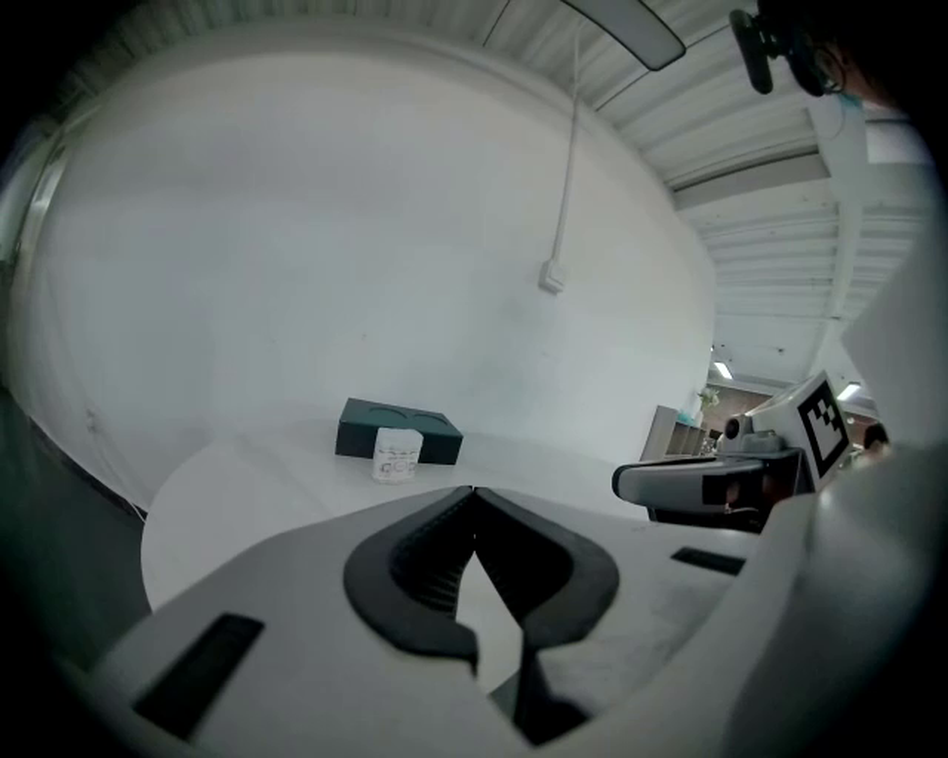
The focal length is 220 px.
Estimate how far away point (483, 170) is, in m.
0.571
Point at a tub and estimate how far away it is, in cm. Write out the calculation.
Position in the image: (396, 455)
Endpoints: (373, 454), (418, 458)
Size in the image = √((418 - 373)² + (458 - 454)²) = 45 px
Real size ≈ 6.9 cm
Distance = focal length · real size / size in the image = 220 · 6.9 / 45 = 33.7 cm
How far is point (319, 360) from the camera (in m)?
0.516
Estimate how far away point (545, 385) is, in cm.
78.2
